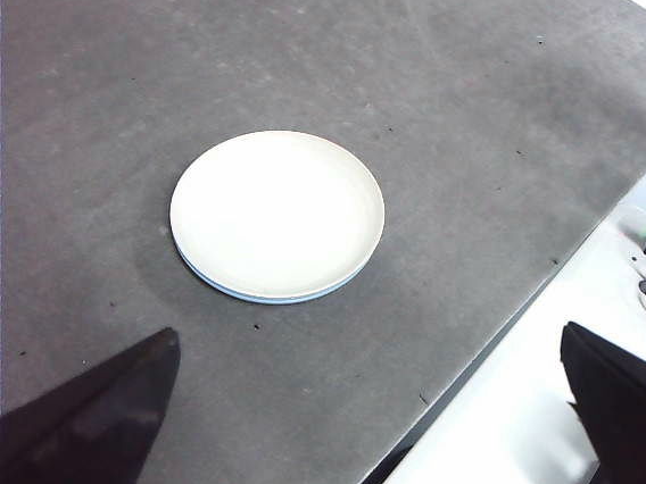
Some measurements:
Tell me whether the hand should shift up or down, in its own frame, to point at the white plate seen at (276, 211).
The gripper should go down.

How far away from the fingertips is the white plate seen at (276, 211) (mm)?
Distance is 408 millimetres.

